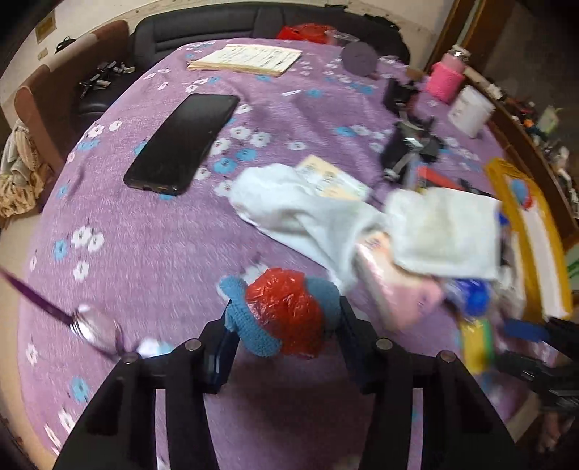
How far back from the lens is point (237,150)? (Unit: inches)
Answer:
about 8.2 inches
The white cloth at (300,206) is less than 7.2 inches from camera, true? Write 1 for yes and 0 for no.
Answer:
1
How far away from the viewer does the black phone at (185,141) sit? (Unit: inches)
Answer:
about 7.8 inches
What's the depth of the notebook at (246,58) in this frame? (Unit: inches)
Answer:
about 13.1 inches
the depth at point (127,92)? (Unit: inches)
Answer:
about 9.9 inches
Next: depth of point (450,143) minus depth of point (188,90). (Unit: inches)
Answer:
about 1.8 inches
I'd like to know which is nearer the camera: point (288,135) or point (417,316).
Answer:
point (417,316)
